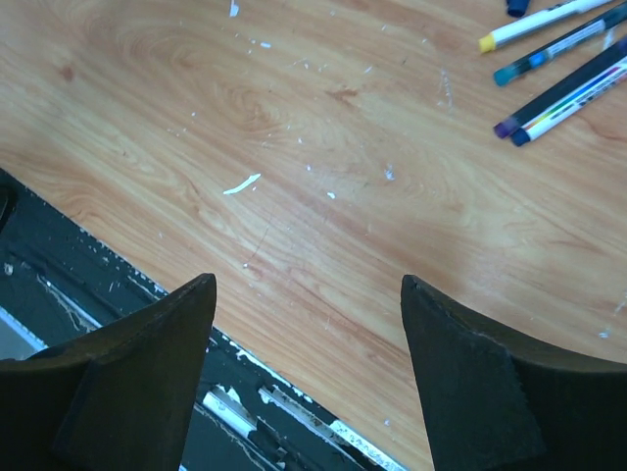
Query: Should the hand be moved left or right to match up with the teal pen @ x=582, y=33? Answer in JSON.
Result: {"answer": "right"}
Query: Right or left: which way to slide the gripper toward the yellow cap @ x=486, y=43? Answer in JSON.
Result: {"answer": "right"}
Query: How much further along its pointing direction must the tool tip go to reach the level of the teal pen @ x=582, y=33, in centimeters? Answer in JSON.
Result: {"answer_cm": 14.6}
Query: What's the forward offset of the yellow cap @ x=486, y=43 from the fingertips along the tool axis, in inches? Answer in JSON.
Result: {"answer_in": 6.2}
